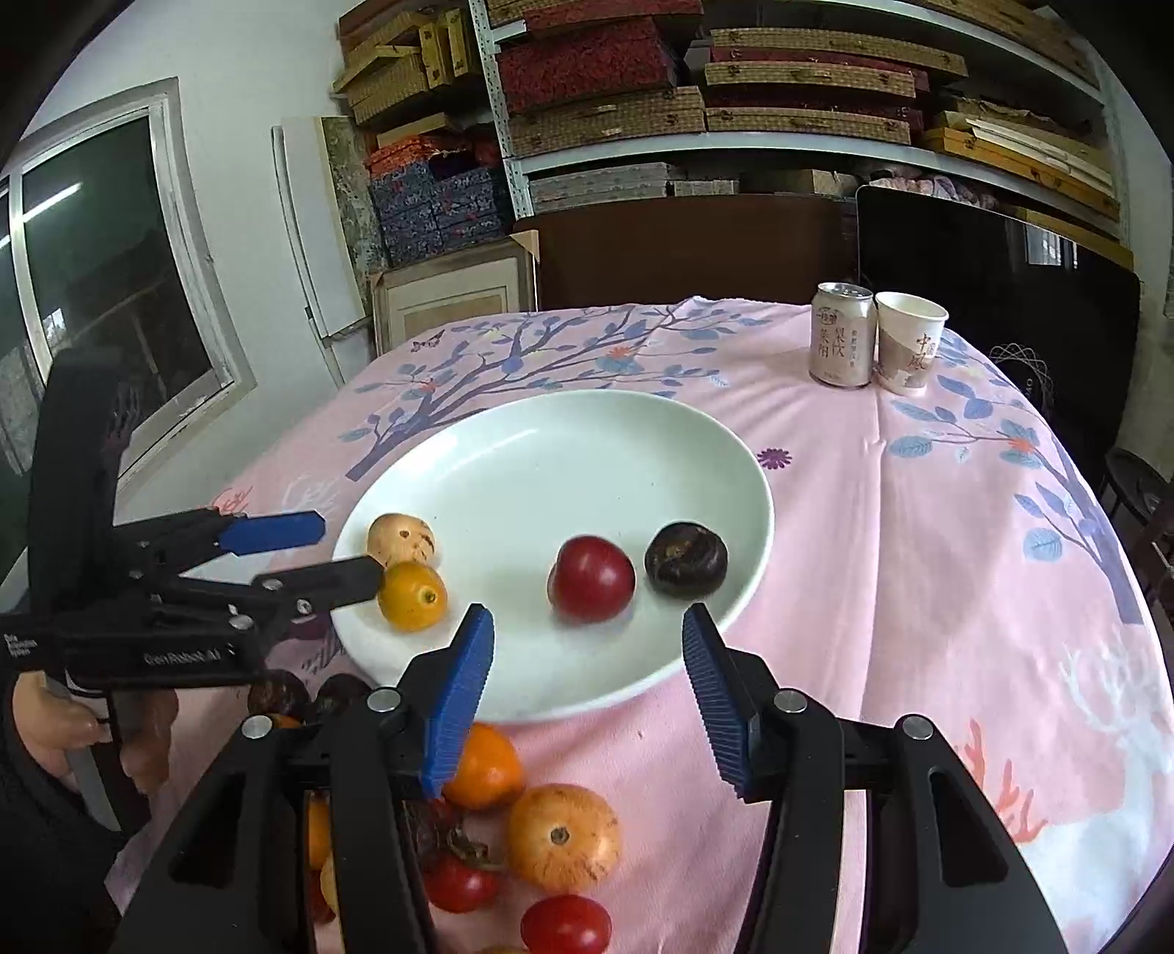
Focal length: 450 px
The arm nudges the orange located at [413, 601] directly toward the red apple. In which image direction does the orange located at [413, 601] move, right or left?

right

If I drag the orange located at [413, 601] straight toward the red apple, which way does it move in the image, right or left?

right

